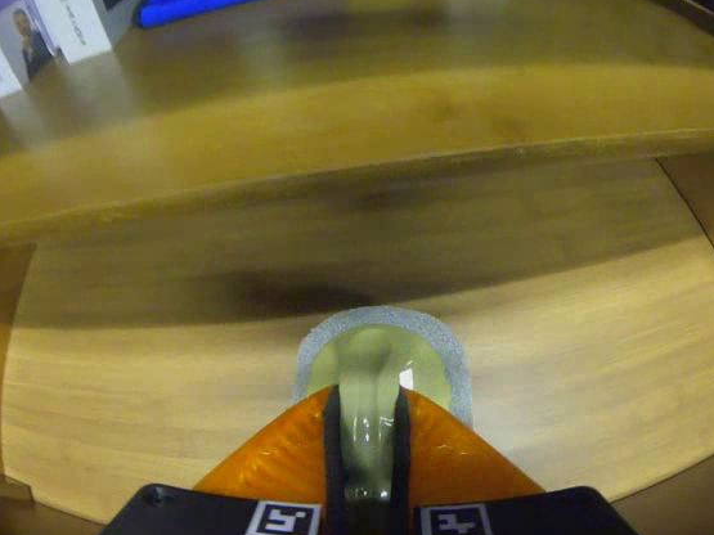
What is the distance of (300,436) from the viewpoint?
0.112 m

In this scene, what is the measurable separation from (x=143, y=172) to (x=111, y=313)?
5.77 inches

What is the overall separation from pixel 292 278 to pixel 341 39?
0.142 metres

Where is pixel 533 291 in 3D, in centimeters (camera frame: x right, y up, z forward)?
(9.1, -1.6, 20.6)

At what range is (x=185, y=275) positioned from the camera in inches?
9.25

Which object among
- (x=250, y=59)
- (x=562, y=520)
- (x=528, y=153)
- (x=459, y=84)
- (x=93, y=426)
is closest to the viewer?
(x=562, y=520)

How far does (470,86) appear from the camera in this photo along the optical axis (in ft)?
0.436

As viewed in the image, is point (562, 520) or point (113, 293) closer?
point (562, 520)

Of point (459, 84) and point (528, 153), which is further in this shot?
point (459, 84)

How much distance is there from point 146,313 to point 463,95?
21.0 cm

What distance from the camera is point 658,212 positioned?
0.217 metres

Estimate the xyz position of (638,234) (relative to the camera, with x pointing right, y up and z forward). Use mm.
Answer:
(168, 18, 211)

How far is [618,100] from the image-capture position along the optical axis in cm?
12.4

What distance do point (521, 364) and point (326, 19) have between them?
8.55 inches

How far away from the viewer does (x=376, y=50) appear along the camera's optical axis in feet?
0.500

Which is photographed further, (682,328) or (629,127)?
(682,328)

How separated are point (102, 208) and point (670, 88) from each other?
0.228 metres

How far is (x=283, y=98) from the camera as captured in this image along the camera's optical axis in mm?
137

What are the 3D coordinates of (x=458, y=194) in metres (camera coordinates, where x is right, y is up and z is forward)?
(0.062, 0.050, 0.247)

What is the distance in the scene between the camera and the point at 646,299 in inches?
7.42

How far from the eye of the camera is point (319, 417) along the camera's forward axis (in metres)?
0.123

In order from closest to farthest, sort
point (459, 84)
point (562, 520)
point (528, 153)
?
point (562, 520)
point (528, 153)
point (459, 84)

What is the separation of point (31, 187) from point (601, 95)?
8.87 inches
